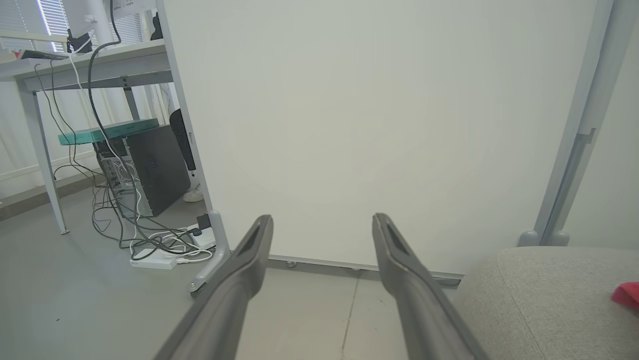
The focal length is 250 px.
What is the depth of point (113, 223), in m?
1.28
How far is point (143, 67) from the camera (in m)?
0.79
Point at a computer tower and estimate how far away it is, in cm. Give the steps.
Location: (147, 149)
Edges: (133, 134), (156, 215)
Size in the image = √((156 − 133)² + (215 − 134)²) = 84 px
Actual size ≈ 44.4 cm
Depth = focal length × actual size ÷ size in the image = 250 × 44.4 ÷ 84 = 132.1 cm
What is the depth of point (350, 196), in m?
0.68
